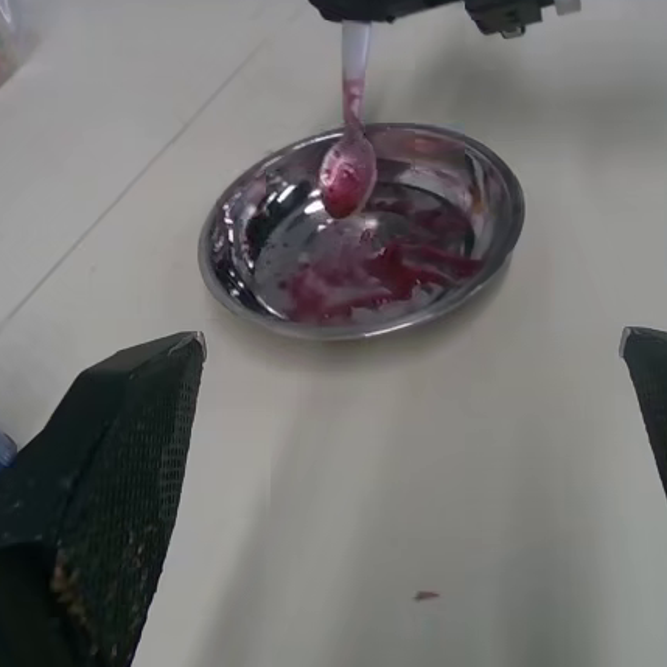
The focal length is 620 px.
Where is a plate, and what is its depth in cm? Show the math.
Location: (499, 238)
Edges: (200, 255), (523, 210)
Size in the image = √((523 − 200)² + (255 − 210)²) = 326 px
True size ≈ 13.6 cm
Depth = focal length × true size ÷ size in the image = 620 × 13.6 ÷ 326 = 25.9 cm
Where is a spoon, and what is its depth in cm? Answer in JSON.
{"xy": [350, 171], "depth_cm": 28.2}
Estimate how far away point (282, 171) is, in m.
0.30
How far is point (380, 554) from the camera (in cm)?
18.7
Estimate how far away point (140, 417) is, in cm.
7.4
